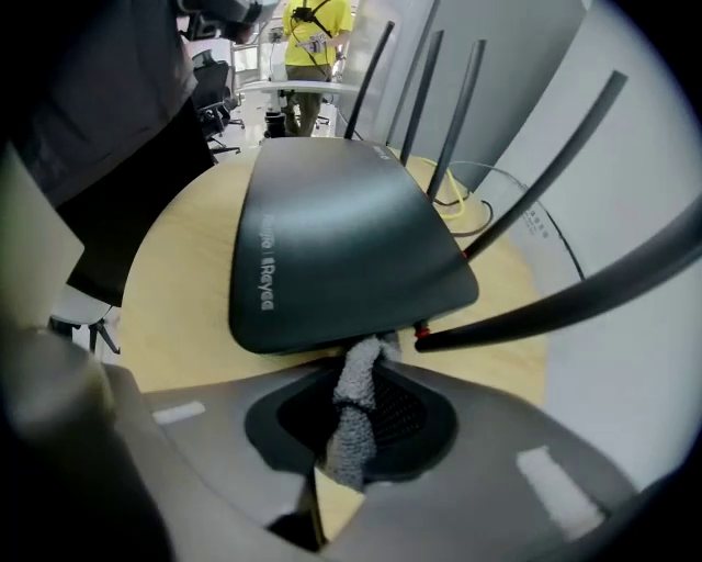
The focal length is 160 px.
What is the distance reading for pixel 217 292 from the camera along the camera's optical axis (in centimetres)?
11.8

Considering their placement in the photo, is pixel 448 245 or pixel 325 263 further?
pixel 448 245

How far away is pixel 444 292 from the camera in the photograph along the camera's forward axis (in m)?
0.105

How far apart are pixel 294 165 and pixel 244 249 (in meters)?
0.108

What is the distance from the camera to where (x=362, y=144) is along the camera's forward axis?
19.3 centimetres

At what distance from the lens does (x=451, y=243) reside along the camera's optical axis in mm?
128

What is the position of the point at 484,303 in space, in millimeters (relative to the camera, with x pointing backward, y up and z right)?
(-164, -29, 156)

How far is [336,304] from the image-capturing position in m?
0.088

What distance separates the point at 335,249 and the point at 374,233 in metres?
0.033

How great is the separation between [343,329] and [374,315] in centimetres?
1.9

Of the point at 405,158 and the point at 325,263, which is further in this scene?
the point at 405,158

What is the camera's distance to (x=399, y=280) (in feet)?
0.336

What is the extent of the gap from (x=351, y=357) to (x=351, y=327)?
31 millimetres

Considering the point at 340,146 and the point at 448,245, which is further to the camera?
the point at 340,146

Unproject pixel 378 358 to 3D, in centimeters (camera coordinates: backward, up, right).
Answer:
(-10.6, -5.5, 1.8)

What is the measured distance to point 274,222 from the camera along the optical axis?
0.346 feet

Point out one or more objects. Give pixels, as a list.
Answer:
- grey cloth [353, 417]

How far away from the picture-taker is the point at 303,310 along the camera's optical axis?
3.27 inches
